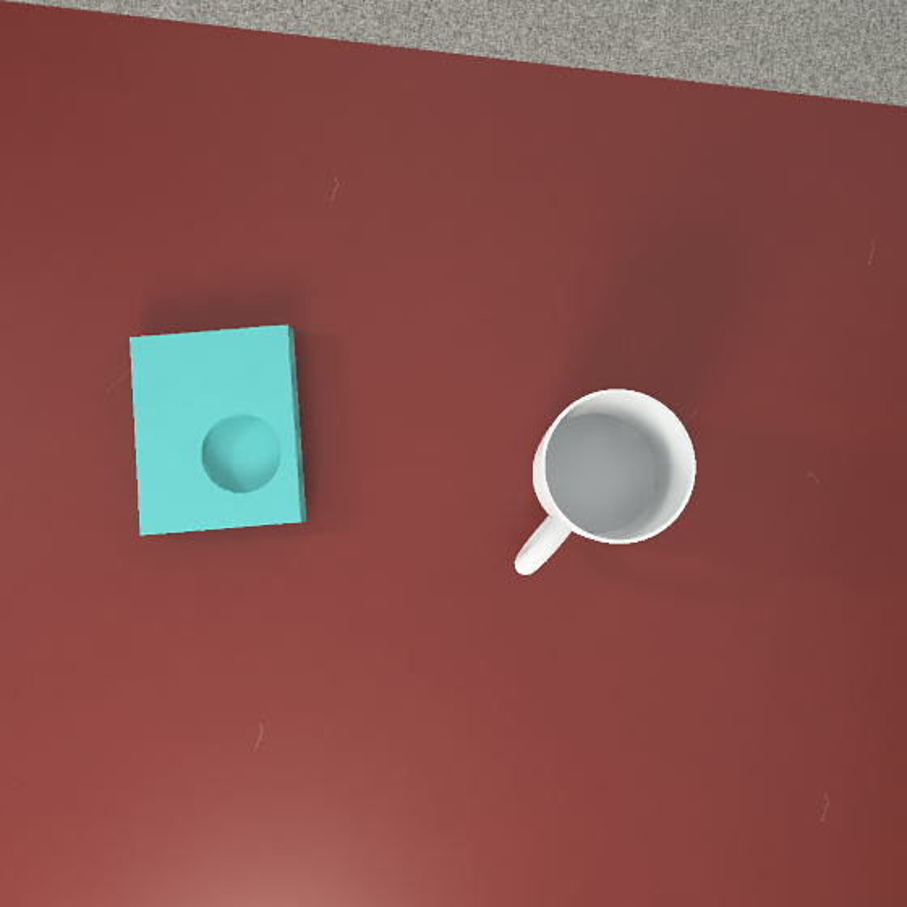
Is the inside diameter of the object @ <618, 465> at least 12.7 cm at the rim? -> Nope
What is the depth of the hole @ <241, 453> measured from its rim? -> 0.8 cm
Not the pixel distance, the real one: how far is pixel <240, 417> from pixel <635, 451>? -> 21.5 cm
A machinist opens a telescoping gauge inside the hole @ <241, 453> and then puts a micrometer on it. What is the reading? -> 4.3 cm
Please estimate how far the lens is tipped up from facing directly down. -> 4 deg
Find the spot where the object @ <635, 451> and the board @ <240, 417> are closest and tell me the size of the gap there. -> 11.4 cm
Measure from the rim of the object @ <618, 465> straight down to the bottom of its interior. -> 5.9 cm
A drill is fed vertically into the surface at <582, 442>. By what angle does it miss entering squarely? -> 0 deg
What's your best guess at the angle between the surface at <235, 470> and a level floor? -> 0 deg
